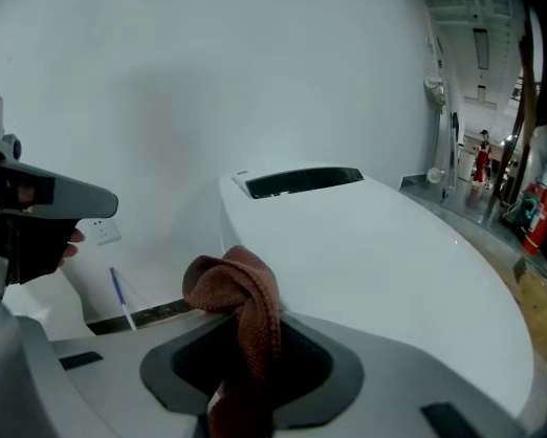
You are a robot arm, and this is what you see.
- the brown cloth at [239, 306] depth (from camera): 9.1 cm
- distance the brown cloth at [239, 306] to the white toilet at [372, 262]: 13.9 cm
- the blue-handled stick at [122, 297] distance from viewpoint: 32.6 cm
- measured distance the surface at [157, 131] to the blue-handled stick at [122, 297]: 49.3 cm
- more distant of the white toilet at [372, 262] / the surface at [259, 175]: the surface at [259, 175]
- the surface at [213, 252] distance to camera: 49.1 cm
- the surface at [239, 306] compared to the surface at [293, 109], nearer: the surface at [239, 306]
